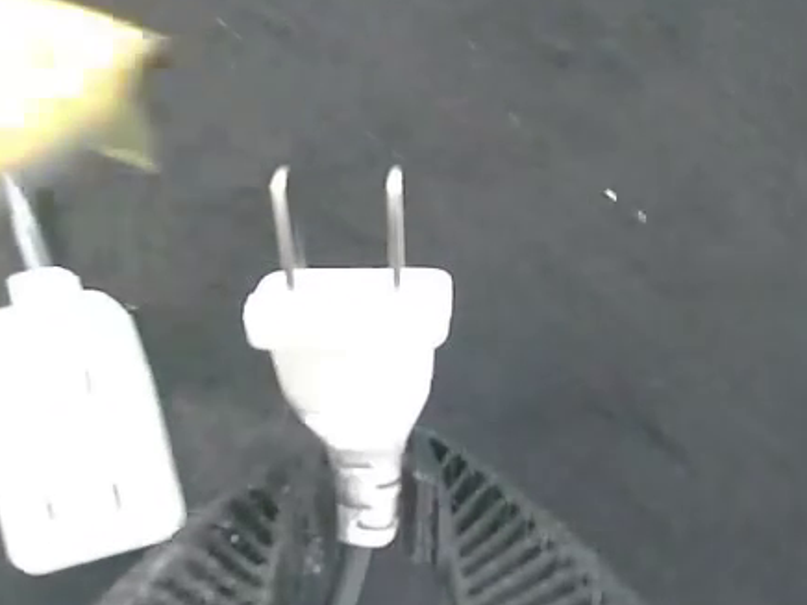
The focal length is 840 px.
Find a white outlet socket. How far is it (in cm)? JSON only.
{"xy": [71, 432], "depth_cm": 15.8}
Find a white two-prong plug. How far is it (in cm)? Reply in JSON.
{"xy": [348, 337], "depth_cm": 10.5}
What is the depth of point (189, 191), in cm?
18.4
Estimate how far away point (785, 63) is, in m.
0.208
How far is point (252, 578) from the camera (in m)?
0.096
